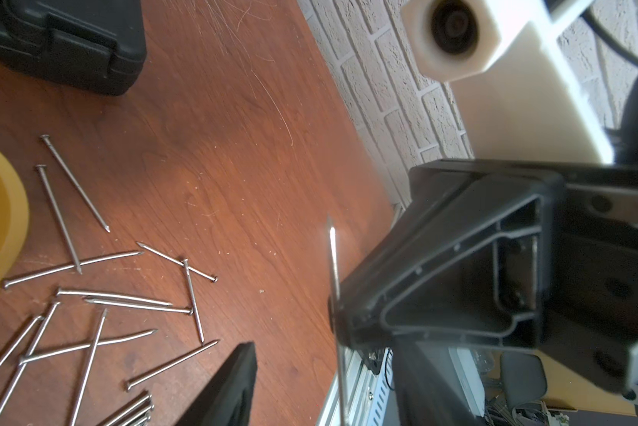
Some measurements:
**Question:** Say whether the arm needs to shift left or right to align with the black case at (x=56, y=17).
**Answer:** Easy: left.

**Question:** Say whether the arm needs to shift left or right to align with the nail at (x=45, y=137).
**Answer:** Easy: left.

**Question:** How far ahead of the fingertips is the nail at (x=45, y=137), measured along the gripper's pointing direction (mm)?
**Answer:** 119 mm ahead.

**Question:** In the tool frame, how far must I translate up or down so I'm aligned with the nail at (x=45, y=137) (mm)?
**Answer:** You'd move 44 mm up.

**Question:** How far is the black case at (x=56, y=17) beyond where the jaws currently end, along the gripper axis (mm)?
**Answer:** It's 122 mm.

